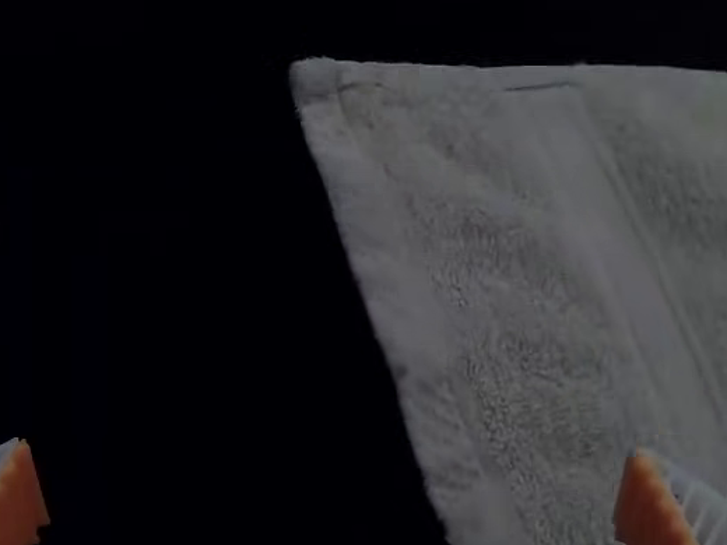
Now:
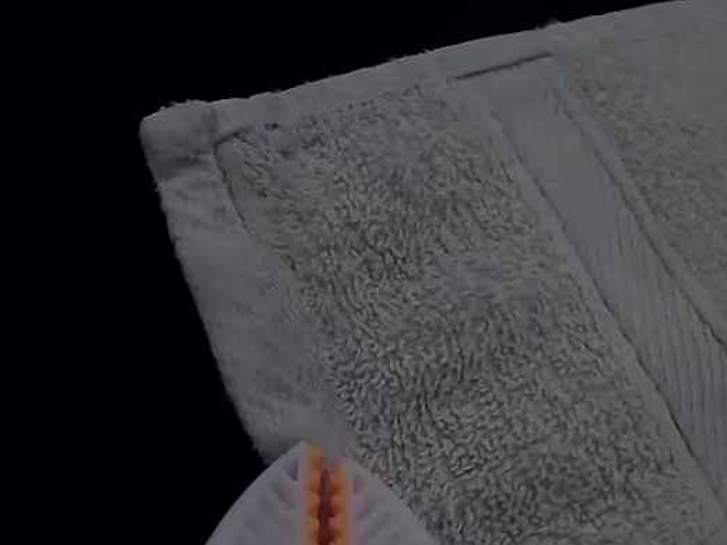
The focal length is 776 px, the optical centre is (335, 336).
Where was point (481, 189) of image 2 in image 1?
[506, 163]
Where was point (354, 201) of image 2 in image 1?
[421, 150]
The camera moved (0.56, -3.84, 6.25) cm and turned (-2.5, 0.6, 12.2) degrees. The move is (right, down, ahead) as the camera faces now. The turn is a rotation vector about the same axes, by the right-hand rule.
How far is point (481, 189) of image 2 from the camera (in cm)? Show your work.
Match in image 1: (506, 163)
Lens distortion: too large to triangulate
Depth ≈ 14.3 cm
